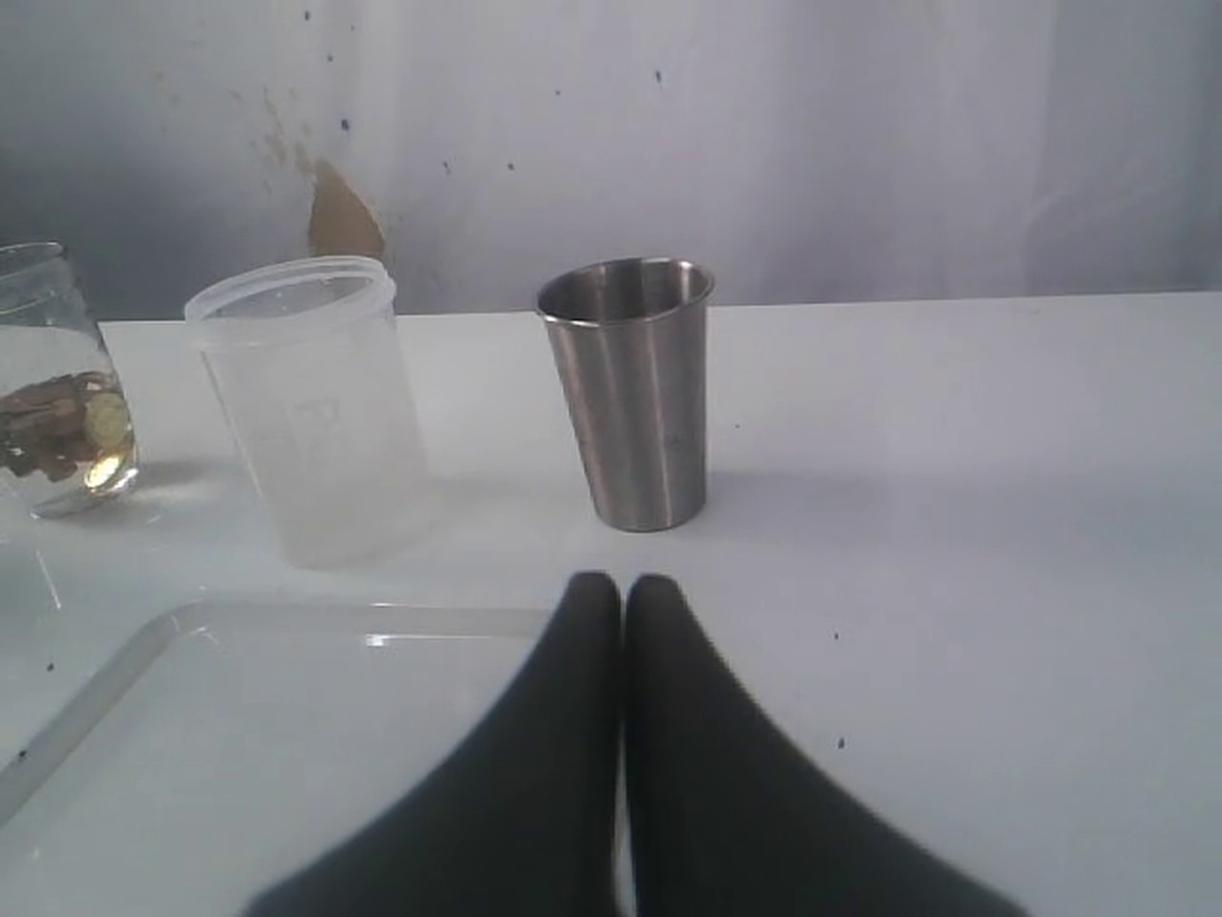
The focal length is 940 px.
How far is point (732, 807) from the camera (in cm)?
7.0
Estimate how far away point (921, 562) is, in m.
0.44
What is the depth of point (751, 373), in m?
0.66
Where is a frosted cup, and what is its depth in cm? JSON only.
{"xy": [298, 344], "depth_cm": 44.6}
